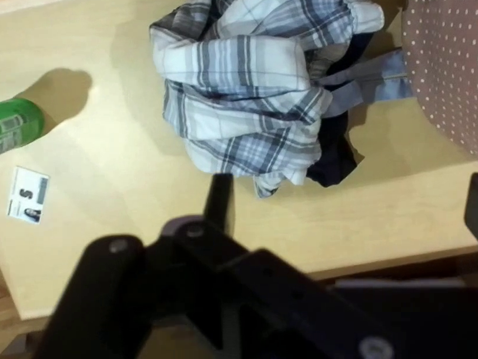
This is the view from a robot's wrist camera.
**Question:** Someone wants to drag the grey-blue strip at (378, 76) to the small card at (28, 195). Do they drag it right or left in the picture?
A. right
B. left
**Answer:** B.

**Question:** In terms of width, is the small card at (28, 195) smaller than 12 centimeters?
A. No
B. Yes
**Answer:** B.

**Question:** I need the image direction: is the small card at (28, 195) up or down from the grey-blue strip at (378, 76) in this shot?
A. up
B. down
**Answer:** B.

